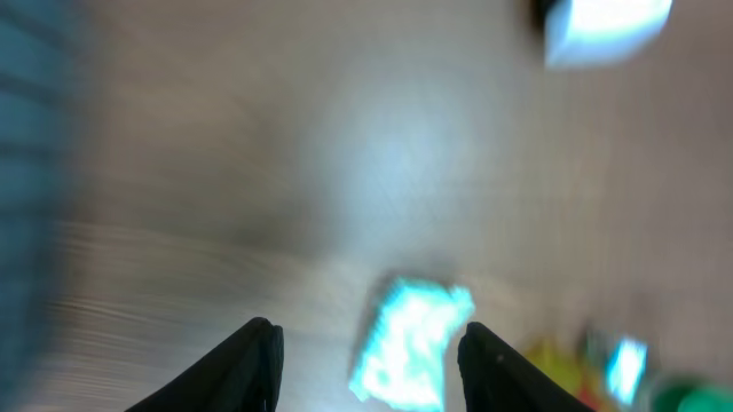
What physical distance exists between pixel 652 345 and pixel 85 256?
54.1 cm

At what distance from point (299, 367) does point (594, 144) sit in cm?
34.1

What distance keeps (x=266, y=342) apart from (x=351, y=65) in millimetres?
262

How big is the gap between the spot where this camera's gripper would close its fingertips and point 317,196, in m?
0.228

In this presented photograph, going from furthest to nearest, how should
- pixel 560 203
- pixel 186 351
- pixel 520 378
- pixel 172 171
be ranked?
1. pixel 560 203
2. pixel 186 351
3. pixel 172 171
4. pixel 520 378

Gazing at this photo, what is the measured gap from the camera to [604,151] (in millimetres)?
347

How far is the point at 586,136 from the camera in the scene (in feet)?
1.123

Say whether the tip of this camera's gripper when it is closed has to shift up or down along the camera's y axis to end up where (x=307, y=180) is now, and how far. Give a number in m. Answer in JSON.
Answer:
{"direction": "up", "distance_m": 0.056}

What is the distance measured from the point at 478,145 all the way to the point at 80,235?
337 mm

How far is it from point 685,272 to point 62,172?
1.895ft

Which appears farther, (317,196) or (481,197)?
(481,197)

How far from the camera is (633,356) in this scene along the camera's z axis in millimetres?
333

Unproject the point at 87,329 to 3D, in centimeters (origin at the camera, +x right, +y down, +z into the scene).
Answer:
(-23.1, 10.1, 30.4)

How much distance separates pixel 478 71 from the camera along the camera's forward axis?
1.051 ft

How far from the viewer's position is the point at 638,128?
349 mm

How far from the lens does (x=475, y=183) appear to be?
1.095 feet

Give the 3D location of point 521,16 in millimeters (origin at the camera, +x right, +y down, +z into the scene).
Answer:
(133, -165, 319)

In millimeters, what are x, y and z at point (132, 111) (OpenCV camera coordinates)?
(-183, -74, 287)

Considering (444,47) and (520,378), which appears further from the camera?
(444,47)

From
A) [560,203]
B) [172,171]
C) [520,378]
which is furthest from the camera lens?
[560,203]

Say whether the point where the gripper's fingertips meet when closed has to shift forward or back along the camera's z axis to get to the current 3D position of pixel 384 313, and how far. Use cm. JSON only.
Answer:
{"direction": "forward", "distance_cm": 21.1}

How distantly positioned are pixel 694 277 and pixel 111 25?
22.78 inches

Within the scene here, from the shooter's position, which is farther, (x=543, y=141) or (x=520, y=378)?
(x=543, y=141)

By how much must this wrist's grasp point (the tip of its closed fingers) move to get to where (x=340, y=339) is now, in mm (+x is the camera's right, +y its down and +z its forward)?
(-23, 86, 241)

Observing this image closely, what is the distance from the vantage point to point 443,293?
30.5cm

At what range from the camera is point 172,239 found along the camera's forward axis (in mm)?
304

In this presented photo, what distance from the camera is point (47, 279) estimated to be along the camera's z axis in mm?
294
